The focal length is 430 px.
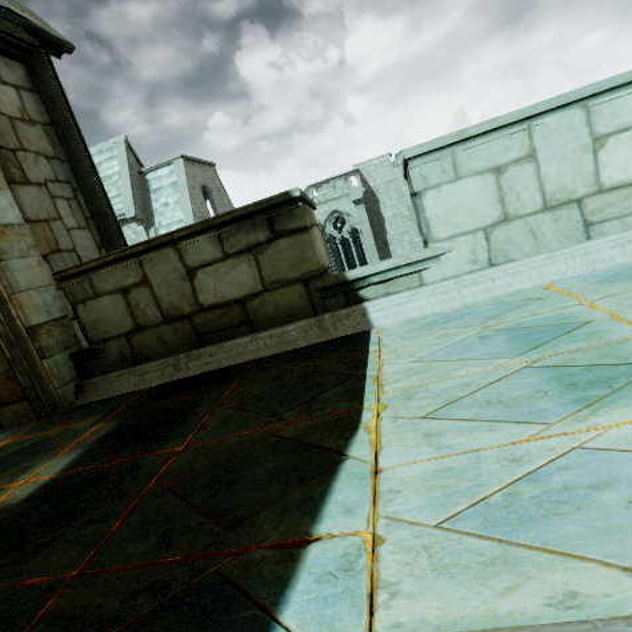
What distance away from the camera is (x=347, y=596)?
1066mm

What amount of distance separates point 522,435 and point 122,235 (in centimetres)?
649

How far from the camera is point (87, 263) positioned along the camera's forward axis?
4089 mm

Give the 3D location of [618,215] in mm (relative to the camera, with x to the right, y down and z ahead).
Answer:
(2324, -769, 3310)

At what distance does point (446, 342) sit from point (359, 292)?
1217 mm

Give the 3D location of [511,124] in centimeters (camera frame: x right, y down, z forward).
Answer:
(147, -144, 328)

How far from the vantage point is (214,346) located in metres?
4.00

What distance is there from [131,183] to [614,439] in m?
33.0

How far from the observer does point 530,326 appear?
2500mm

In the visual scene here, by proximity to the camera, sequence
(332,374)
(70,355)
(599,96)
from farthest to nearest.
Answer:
(70,355)
(599,96)
(332,374)

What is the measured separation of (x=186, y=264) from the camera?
3937mm

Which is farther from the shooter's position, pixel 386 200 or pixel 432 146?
pixel 386 200

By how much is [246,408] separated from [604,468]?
74.9 inches

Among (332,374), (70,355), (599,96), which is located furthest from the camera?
(70,355)

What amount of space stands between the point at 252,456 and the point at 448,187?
2.61 meters

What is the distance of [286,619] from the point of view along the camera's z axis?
1.06m

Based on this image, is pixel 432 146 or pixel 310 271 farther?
pixel 310 271

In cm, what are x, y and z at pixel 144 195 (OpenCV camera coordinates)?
(-1226, -858, 3106)

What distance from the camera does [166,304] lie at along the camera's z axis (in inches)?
160

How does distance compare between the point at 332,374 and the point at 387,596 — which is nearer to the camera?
the point at 387,596

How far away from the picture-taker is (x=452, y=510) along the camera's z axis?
125 centimetres

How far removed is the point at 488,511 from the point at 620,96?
10.9ft

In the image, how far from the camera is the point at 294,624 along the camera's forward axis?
103cm
